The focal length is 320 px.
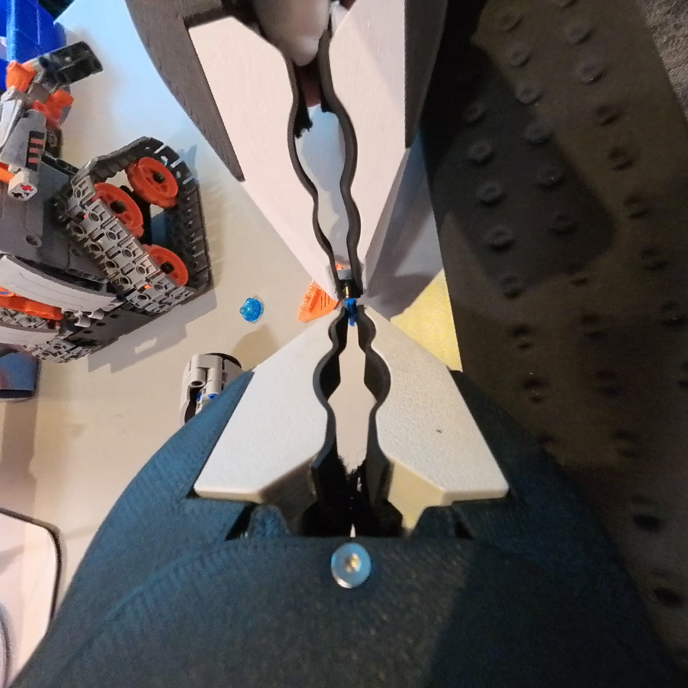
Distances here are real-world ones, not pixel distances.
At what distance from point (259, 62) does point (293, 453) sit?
114 millimetres

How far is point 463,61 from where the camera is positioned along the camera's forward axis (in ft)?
0.513

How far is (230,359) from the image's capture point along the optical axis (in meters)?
0.195

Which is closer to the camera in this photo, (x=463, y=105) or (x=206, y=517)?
(x=206, y=517)

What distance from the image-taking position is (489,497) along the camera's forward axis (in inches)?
2.44

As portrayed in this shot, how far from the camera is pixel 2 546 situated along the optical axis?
0.997 ft

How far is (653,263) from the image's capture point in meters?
0.114

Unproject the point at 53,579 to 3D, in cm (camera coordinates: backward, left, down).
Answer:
(-26.5, 23.0, 18.7)

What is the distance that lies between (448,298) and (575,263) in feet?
0.184

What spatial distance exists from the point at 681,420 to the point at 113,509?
0.533 ft

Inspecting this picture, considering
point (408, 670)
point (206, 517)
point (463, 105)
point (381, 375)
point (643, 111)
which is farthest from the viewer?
point (463, 105)

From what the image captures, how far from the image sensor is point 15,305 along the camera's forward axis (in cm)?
21.1

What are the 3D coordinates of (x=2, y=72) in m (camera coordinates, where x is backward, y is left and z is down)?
(-0.349, 0.357, -0.285)

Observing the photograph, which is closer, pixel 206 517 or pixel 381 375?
pixel 206 517

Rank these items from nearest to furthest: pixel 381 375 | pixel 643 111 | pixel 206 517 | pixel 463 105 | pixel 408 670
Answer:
pixel 408 670 < pixel 206 517 < pixel 381 375 < pixel 643 111 < pixel 463 105

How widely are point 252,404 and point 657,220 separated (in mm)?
157

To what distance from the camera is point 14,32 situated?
0.367 metres

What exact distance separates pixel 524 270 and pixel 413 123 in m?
0.072

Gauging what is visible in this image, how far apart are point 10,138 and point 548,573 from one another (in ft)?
0.906

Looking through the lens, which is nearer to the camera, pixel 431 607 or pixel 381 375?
pixel 431 607

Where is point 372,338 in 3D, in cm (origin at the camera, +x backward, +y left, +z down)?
(-11.0, -1.0, -0.2)

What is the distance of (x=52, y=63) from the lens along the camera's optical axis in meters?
0.197

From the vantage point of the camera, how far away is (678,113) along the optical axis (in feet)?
0.388
